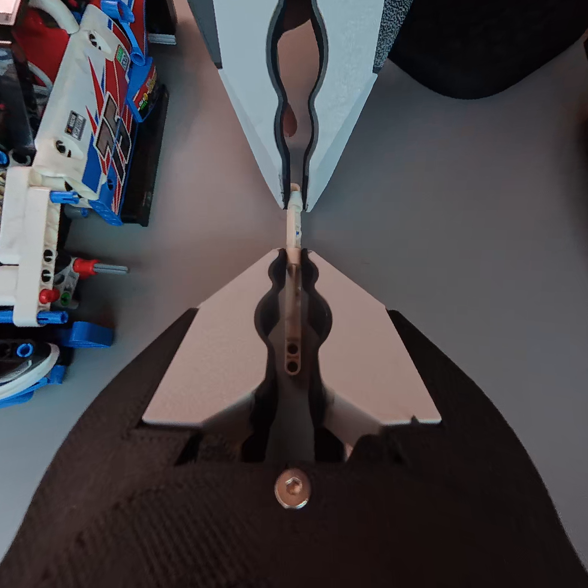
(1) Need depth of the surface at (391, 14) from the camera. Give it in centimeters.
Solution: around 10.5 cm
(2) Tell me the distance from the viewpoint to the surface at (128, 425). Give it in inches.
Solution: around 2.5 in
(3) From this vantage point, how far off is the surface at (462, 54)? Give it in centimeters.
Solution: around 19.2 cm
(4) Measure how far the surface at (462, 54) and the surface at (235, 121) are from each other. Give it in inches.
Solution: around 6.2 in
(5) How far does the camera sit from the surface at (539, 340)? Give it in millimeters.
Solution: around 159 mm
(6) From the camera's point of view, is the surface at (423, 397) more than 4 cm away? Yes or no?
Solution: yes
